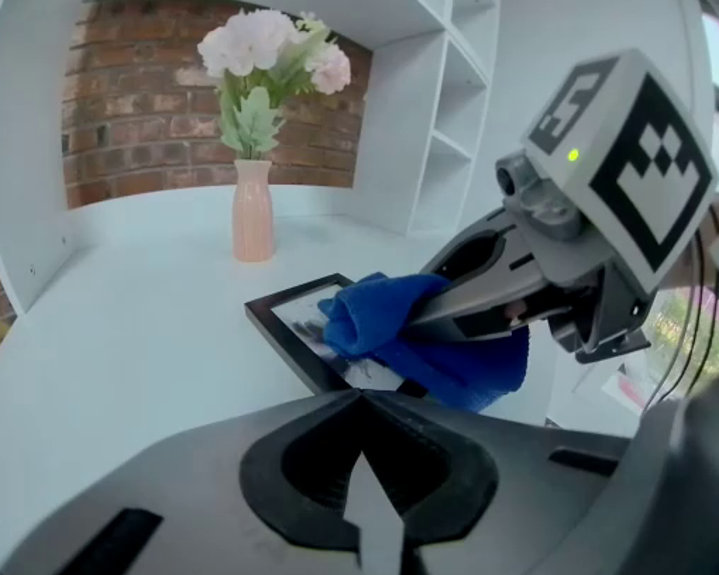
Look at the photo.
Give me the depth of the point at column 363, row 375. The estimated depth of the point at column 363, row 375 from the camera is 13.3 cm.
Can you estimate how far the point at column 293, row 217 is from the cloth at column 392, row 326? The cloth at column 392, row 326 and the point at column 293, row 217 sit about 48.1 cm from each other.
What is the distance between the camera and the point at column 451, row 176? The point at column 451, row 176 sits 60.9 cm from the camera.
In this picture, how far from the camera is the point at column 547, row 360? The point at column 547, row 360 lies at roughly 18.3 cm from the camera.
